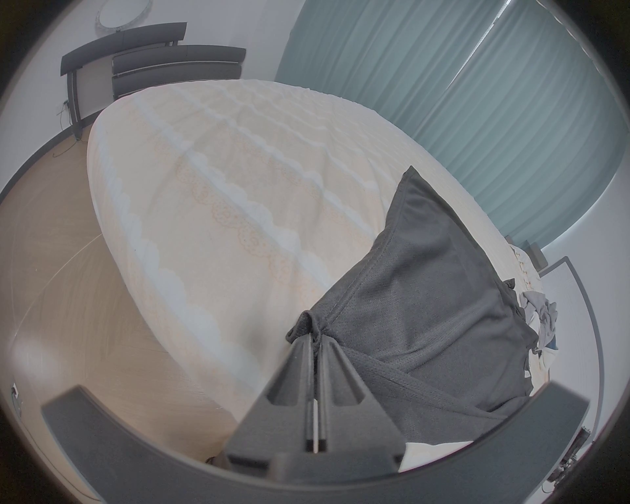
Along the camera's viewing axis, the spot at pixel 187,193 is 107 millimeters out.
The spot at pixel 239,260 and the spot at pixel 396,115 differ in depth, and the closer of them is the spot at pixel 239,260.
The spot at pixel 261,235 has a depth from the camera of 115 millimeters.
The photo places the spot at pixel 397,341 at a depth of 113 millimeters.
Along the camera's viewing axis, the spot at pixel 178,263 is 85 millimeters out.
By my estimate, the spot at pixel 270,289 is 99 millimeters from the camera.
